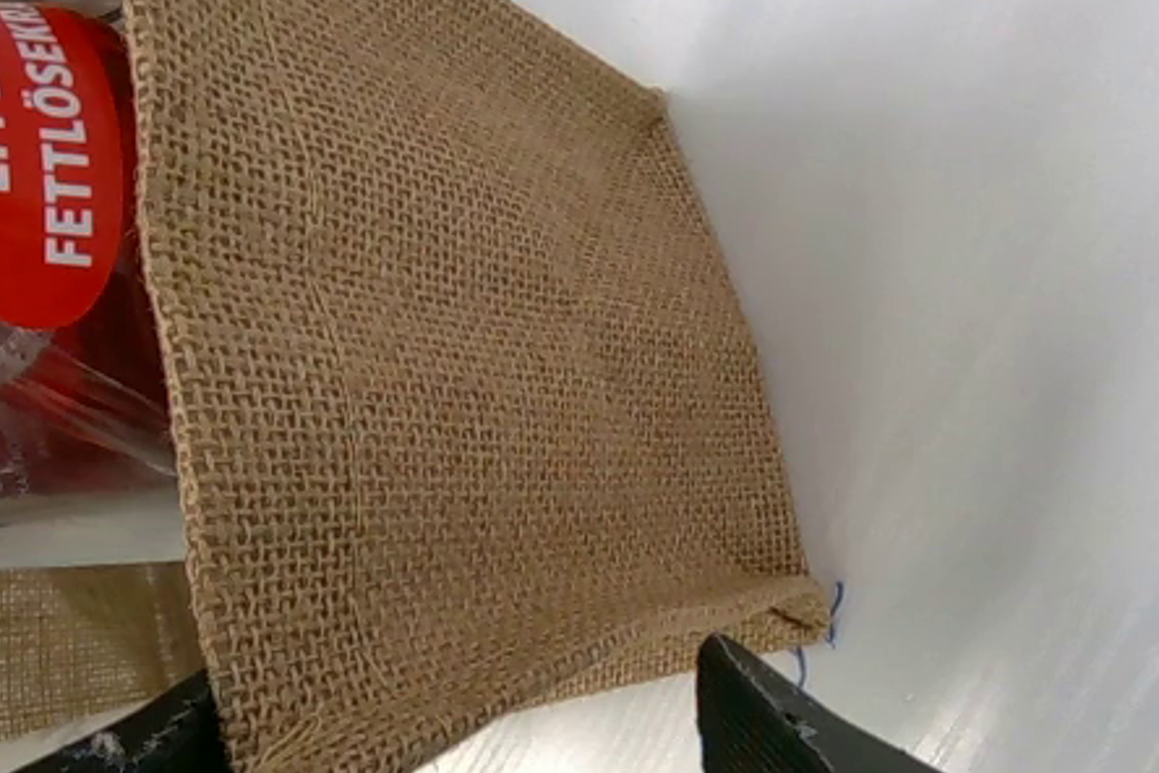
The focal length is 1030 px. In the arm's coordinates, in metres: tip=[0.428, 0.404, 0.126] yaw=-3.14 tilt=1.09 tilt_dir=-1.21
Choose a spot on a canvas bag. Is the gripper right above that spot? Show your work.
Canvas bag: pixel (486, 489)
Where the gripper would land: (485, 651)
Offset right in the picture ≈ 0.005 m
Offset up in the picture ≈ 0.023 m
Picture right, in the arm's axes = (cos(yaw), sin(yaw)) = (cos(-3.14), sin(-3.14)) = (-1.000, -0.002)
Picture up, in the arm's axes = (-sin(yaw), cos(yaw)) = (0.002, -1.000)
Move = offset right * picture right + offset up * picture up = 0.005 * (-1.000, -0.002) + 0.023 * (0.002, -1.000) = (-0.005, -0.023) m
Goal = tip + move = (0.428, 0.404) + (-0.005, -0.023) = (0.423, 0.381) m
Distance to move = sqrt((-0.005)^2 + (-0.023)^2) = 0.024 m
Lined up (within 0.02 m)? 0.024 >= 0.02, so no
